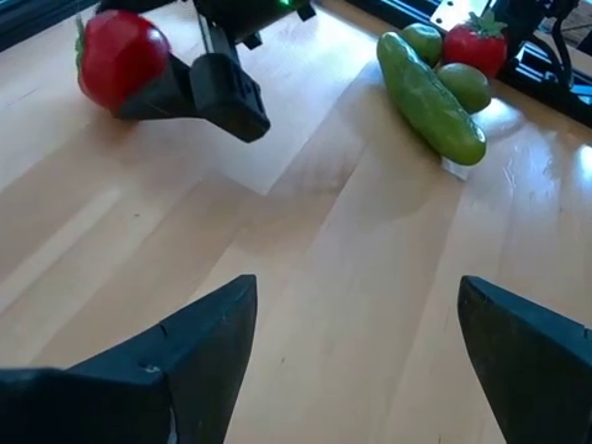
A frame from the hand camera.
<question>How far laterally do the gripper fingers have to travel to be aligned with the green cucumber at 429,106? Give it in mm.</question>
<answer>Right by 87 millimetres</answer>
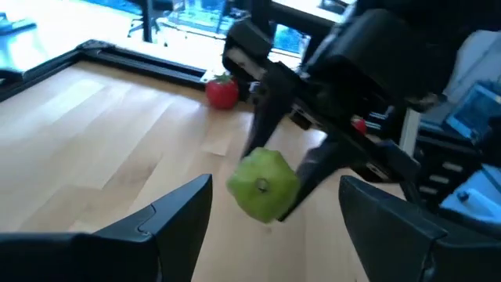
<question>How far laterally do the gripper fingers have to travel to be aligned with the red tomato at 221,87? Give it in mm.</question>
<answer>Left by 73 millimetres</answer>
